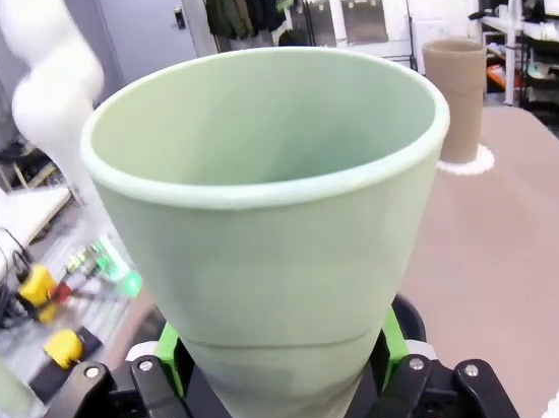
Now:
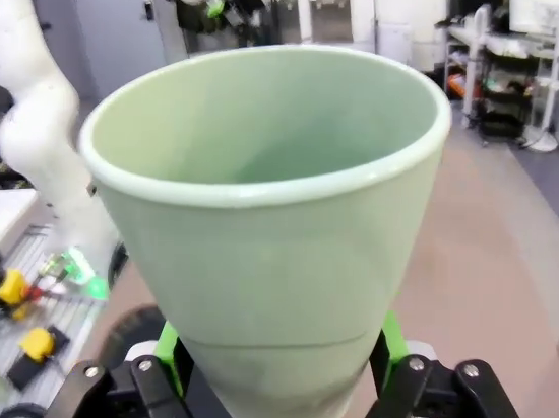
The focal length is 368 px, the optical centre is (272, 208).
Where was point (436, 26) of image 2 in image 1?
[470, 18]
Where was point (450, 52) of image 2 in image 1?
[487, 43]
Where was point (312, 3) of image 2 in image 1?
[344, 2]
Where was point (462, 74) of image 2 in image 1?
[502, 64]
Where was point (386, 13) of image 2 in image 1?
[419, 9]
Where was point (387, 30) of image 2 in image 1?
[422, 26]
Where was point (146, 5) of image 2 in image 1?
[177, 13]
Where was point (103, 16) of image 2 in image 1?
[134, 28]
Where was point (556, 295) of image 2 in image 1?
out of view
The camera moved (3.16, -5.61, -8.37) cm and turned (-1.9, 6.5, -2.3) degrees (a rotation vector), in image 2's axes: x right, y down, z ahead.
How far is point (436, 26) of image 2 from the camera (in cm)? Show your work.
In image 1: (470, 18)
Lens distortion: too large to triangulate
Estimated depth: about 277.3 cm
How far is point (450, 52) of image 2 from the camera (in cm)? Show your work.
In image 1: (487, 43)
Lens distortion: too large to triangulate
Estimated depth: about 279.5 cm
